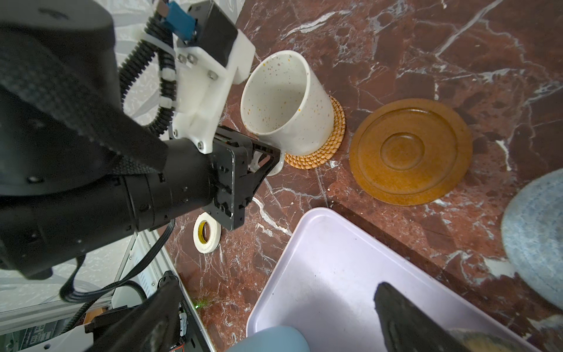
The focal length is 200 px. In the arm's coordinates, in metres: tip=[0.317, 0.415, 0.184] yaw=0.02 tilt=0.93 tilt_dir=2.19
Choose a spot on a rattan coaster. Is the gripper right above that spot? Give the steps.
Rattan coaster: pixel (329, 143)
Going straight down, the gripper lands at: (360, 256)
Error right in the image ≈ -0.025 m
Error up in the image ≈ 0.135 m
Image right, in the arm's axes = (cos(yaw), sin(yaw)) = (cos(0.02), sin(0.02)) = (1.000, 0.020)
Image up, in the arm's axes = (-sin(yaw), cos(yaw)) = (-0.020, 1.000)
Move = error right * image right + error up * image up = -0.025 * (1.000, 0.020) + 0.135 * (-0.020, 1.000) = (-0.028, 0.135) m
Goal = tip + move = (0.317, 0.415) + (-0.028, 0.135) = (0.289, 0.550) m
Distance to move = sqrt((-0.028)^2 + 0.135^2) = 0.138 m
Lined up (within 0.02 m)? 0.138 >= 0.02, so no
